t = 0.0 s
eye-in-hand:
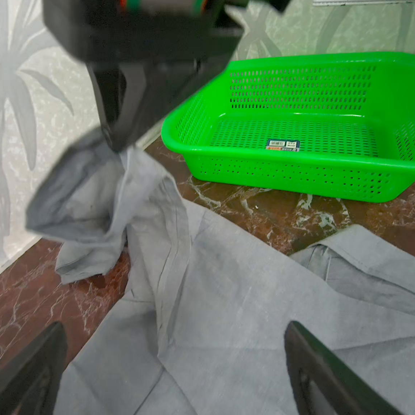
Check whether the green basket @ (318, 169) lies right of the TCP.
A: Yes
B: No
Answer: A
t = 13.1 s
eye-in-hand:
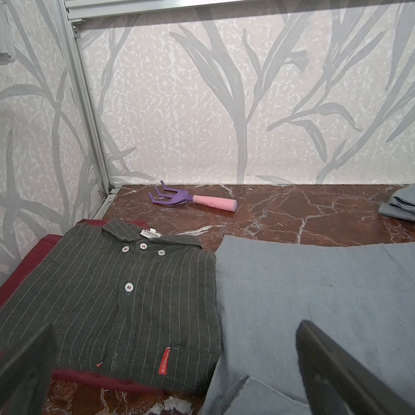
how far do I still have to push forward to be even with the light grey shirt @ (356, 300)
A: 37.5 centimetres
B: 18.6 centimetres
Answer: B
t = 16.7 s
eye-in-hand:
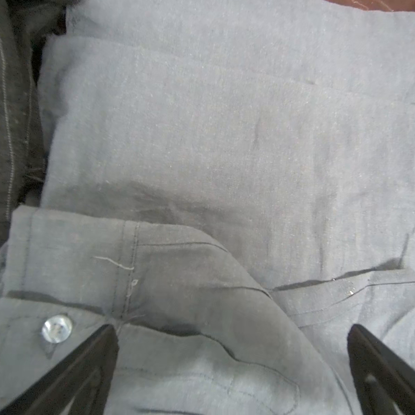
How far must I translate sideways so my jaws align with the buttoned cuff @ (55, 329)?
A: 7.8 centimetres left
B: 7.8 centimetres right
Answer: A
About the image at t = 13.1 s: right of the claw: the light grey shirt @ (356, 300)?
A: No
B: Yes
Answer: B
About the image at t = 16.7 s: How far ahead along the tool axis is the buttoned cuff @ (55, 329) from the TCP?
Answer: 1.0 centimetres
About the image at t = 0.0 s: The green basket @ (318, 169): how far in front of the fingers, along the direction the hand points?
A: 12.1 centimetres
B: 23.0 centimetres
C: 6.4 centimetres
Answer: B
